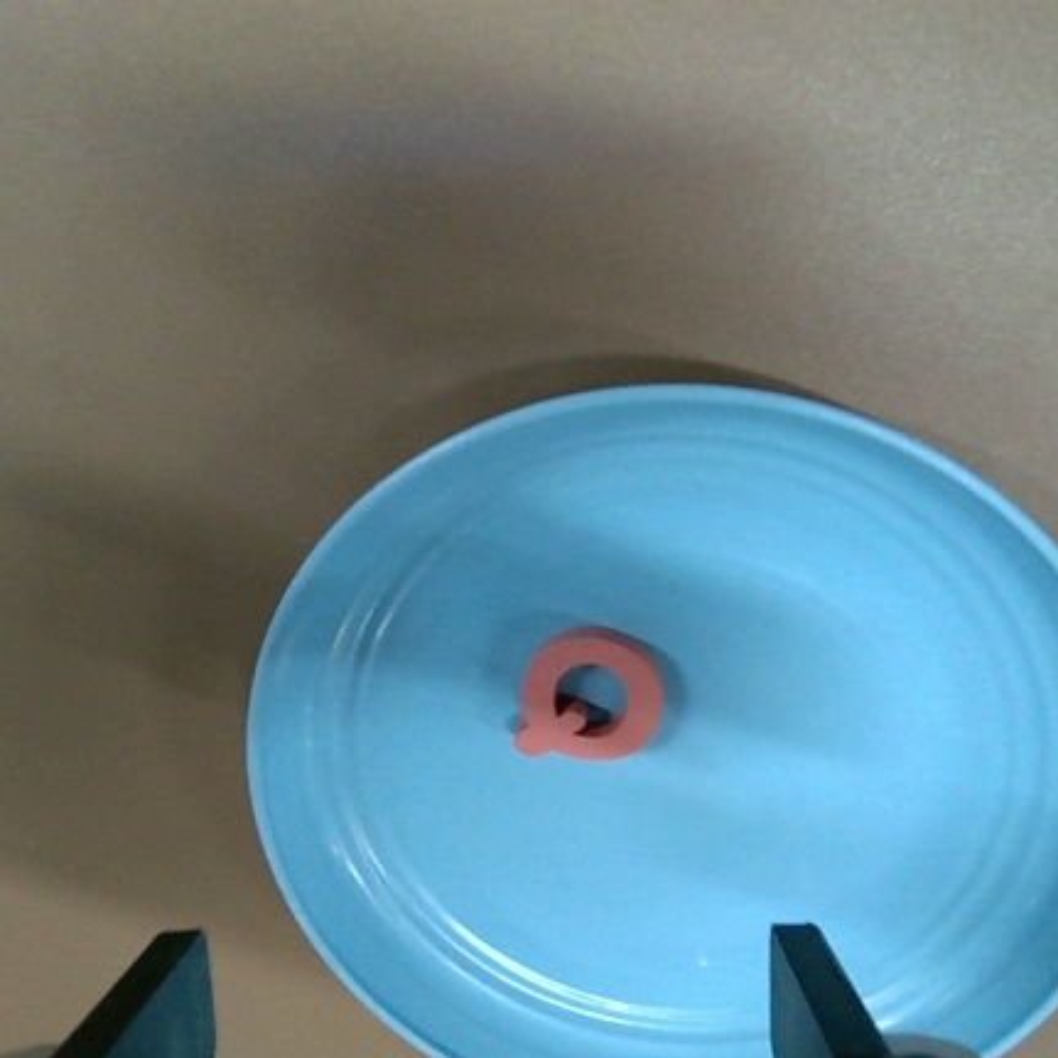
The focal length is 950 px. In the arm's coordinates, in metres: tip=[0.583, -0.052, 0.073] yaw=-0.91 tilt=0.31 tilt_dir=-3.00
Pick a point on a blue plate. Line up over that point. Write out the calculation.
Blue plate: pixel (897, 759)
Spot straight below the gripper: (548, 747)
Error right in the image ~ 0.080 m
Error up in the image ~ -0.001 m
Image right, in the arm's axes = (cos(yaw), sin(yaw)) = (cos(-0.91), sin(-0.91)) = (0.614, -0.790)
Image up, in the arm's axes = (-sin(yaw), cos(yaw)) = (0.790, 0.614)
Move = error right * image right + error up * image up = 0.080 * (0.614, -0.790) + (-0.001) * (0.790, 0.614) = (0.048, -0.064) m
Target = tip + move = (0.583, -0.052) + (0.048, -0.064) = (0.631, -0.116) m
Length of the move = sqrt(0.048**2 + (-0.064)**2) = 0.080 m
Lined up to begin with (within 0.02 m)? 0.080 >= 0.02, so no
